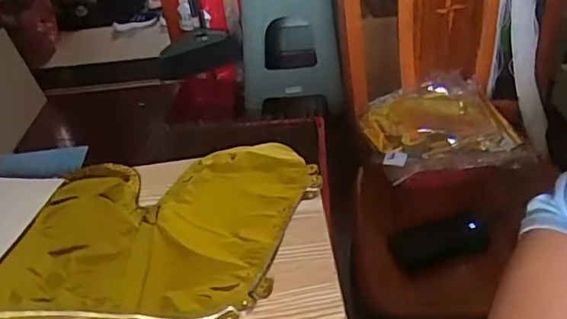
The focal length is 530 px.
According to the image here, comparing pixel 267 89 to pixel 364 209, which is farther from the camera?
pixel 267 89

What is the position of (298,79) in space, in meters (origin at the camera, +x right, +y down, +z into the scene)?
(0.057, -0.308, 2.057)

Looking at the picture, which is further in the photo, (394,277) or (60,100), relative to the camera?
(60,100)

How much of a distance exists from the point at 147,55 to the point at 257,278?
242.2cm

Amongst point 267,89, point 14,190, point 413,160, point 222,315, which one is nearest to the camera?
point 222,315

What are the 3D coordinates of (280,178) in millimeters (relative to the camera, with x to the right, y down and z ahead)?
(-3, 19, 546)

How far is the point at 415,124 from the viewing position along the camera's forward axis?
1.03 metres

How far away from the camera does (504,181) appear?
1.17 meters

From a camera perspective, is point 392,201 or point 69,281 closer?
point 69,281

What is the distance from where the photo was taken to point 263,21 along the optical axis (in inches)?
78.64

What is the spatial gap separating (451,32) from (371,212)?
1.334 feet

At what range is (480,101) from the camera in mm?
1053

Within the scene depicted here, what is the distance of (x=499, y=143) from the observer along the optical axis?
3.153 ft

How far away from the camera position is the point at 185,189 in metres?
0.54

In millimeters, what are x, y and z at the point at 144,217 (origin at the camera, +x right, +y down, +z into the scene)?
(-134, 55, 514)

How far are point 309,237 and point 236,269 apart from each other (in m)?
0.07

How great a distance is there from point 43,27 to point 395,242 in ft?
7.77

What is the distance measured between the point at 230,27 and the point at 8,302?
5.581ft

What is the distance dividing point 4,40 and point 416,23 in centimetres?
182.5

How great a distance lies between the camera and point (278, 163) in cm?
56.5

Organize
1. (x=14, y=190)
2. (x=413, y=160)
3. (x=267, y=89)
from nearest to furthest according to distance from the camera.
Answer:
(x=14, y=190) → (x=413, y=160) → (x=267, y=89)

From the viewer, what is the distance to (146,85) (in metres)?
2.47

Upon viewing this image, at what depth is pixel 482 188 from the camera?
3.846ft
